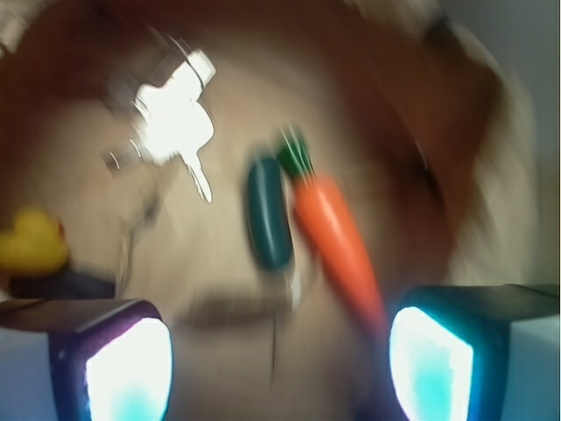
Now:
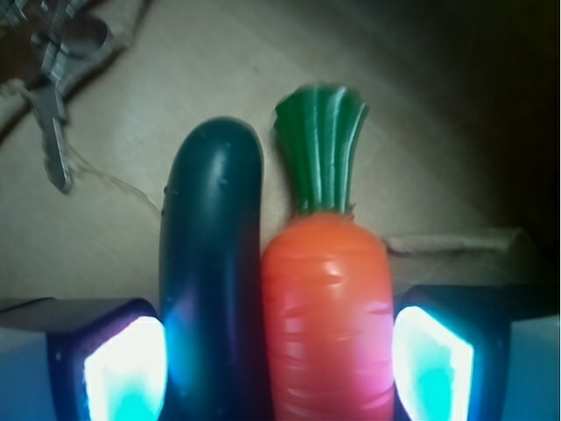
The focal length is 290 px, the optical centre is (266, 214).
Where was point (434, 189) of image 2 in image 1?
[346, 160]
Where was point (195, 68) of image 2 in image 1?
[235, 132]
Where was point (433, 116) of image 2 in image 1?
[338, 129]
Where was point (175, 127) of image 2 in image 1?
[236, 159]
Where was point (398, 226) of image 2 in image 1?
[335, 178]
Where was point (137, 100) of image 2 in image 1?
[217, 151]
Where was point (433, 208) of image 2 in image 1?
[347, 167]
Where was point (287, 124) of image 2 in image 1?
[283, 148]
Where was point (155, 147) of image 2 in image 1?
[231, 169]
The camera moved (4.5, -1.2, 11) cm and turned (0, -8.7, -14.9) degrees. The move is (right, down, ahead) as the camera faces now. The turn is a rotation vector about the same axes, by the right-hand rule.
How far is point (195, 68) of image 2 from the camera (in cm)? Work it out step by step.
Match in image 1: (235, 132)
Lens distortion: small
Corrected for the turn = (235, 132) rotated by (0, 8.7, 14.9) degrees = (301, 132)
Disparity in x = 301 − 195 = 106 px
Pixels from centre = 301 − 266 = 35 px
Depth = (focal length × move right − pixels from centre × move ahead) ÷ disparity = (290 × 4.5 − 35 × 11) ÷ 106 = (1305 − 385) ÷ 106 = 920 ÷ 106 = 8.7 cm
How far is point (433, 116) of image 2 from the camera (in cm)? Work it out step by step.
Match in image 1: (338, 129)
Lens distortion: too large to triangulate
Estimated depth ≈ 9.0 cm
